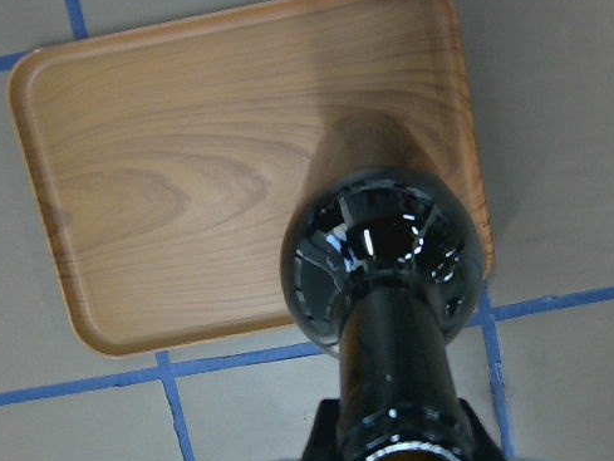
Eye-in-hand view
Q1. Estimate the camera's range to the point at (191, 150). A rough figure will do.
A1. 0.42 metres

Q2. The point at (136, 20) and the point at (372, 156): which is further from the camera?
A2. the point at (136, 20)

Q3. What depth does the camera see the point at (291, 356) at? A rough figure will do.
A3. 0.44 metres

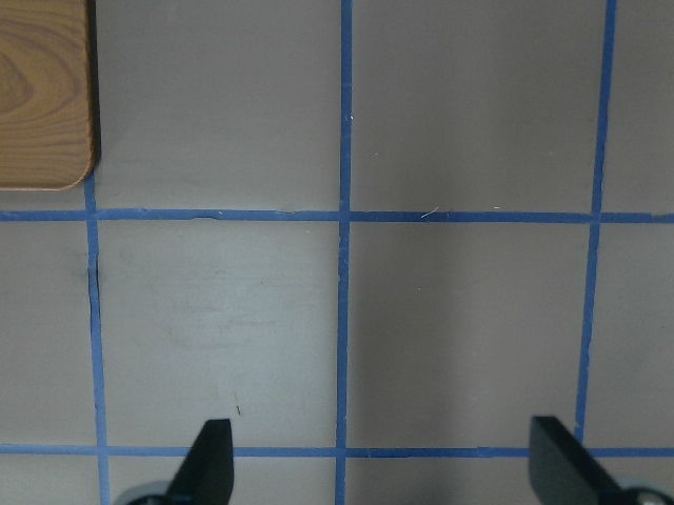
Q4. Estimate the camera's range to the point at (636, 136). A rough figure will do.
A4. 0.46 metres

Q5. What depth does the camera see the point at (30, 442) at? A rough figure will do.
A5. 0.49 metres

